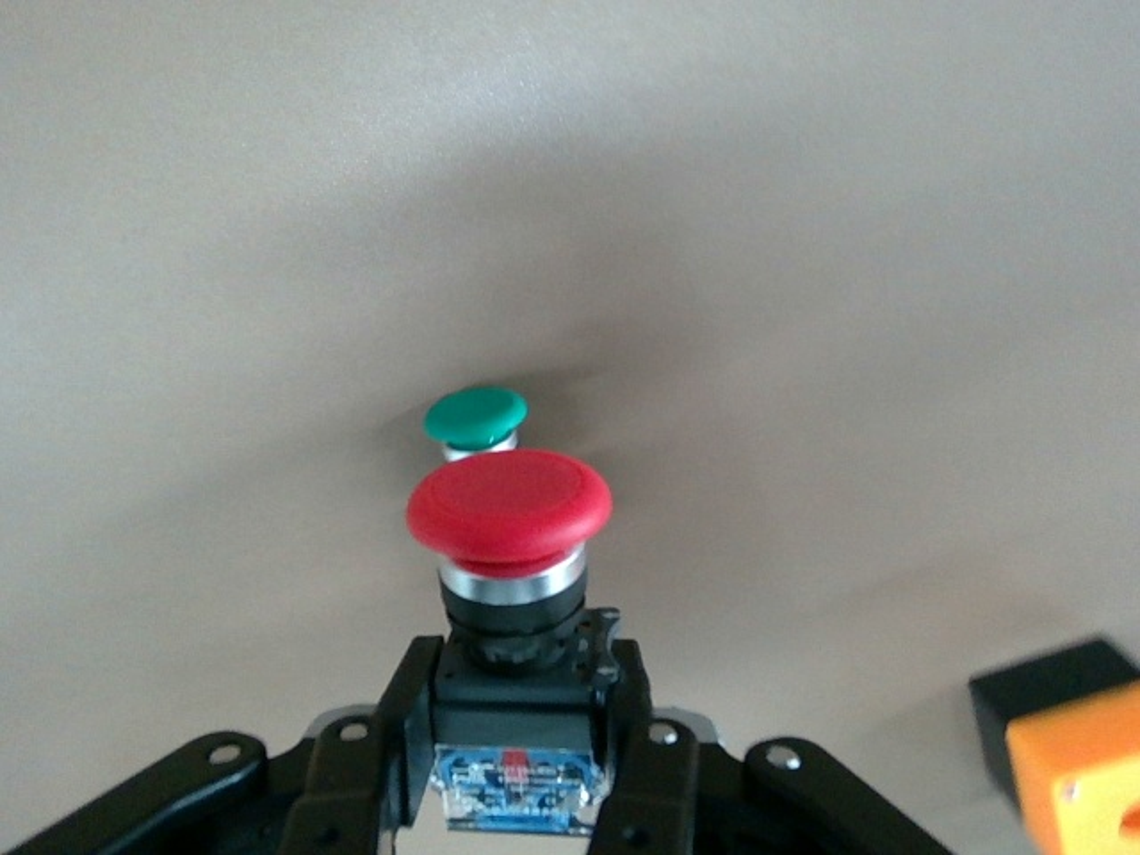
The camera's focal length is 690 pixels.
Prompt: Before I do anything, I need to know how wide the red button is. Answer in a sentence.
Response: To grasp the red button, the gripper must open about 3.8 cm.

